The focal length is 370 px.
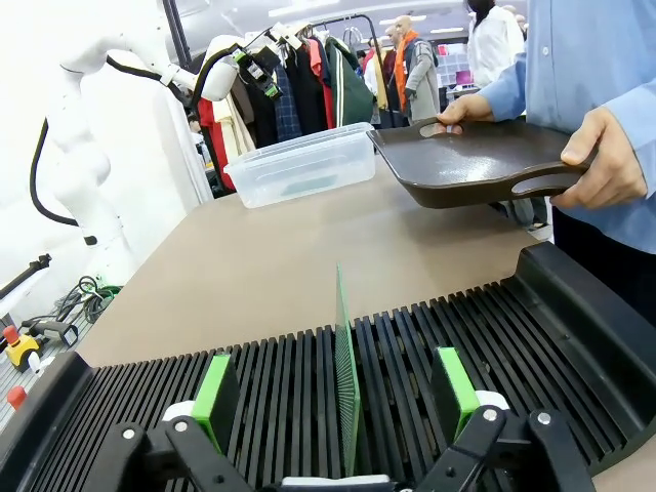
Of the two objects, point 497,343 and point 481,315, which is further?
point 481,315

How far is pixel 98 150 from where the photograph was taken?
2.727 ft

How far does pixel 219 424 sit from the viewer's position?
0.407 ft

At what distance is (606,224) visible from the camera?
14.23 inches

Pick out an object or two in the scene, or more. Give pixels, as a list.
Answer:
- board (347, 382)

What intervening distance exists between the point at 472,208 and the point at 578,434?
0.388 meters

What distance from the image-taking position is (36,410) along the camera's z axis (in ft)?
0.725

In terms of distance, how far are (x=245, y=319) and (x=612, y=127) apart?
1.341 feet

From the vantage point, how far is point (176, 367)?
288 mm

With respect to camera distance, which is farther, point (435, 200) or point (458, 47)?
point (458, 47)

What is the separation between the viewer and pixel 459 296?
28.4cm

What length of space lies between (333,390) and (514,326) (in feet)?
0.440

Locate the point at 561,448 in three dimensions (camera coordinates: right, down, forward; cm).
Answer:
(7.0, 5.9, 8.4)

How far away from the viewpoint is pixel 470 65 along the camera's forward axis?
216.3cm

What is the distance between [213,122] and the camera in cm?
191.9

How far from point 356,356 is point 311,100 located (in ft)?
5.708

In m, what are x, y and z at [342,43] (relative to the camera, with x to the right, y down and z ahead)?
(0.077, -1.120, 1.759)

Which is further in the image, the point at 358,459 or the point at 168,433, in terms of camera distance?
the point at 358,459
